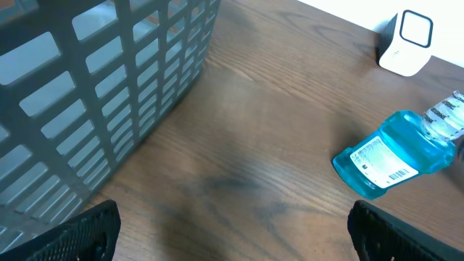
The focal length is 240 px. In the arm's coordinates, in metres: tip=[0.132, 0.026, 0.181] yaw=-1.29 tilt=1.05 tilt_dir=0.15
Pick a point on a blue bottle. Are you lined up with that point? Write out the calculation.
Blue bottle: pixel (388, 151)
Where the gripper would land if lowered straight down: (191, 257)
Error right in the image ≈ 0.207 m
Error up in the image ≈ 0.105 m
Image right, in the arm's axes = (cos(yaw), sin(yaw)) = (cos(-1.29), sin(-1.29)) = (0.277, -0.961)
Image up, in the arm's axes = (-sin(yaw), cos(yaw)) = (0.961, 0.277)
Move = error right × image right + error up × image up = 0.207 × (0.277, -0.961) + 0.105 × (0.961, 0.277) = (0.158, -0.170) m
Goal = tip + move = (0.132, 0.026) + (0.158, -0.170) = (0.290, -0.144) m
Length of the move = √(0.158² + (-0.170)²) = 0.232 m
Lined up (within 0.02 m)? 0.232 ≥ 0.02, so no
